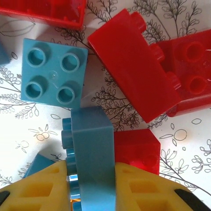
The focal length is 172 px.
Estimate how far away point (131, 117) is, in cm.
11.4
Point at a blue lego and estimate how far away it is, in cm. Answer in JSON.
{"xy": [92, 150], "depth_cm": 8.1}
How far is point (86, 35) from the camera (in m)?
0.098
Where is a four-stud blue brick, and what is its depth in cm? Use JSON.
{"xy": [54, 72], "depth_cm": 8.5}
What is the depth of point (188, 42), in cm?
8.1
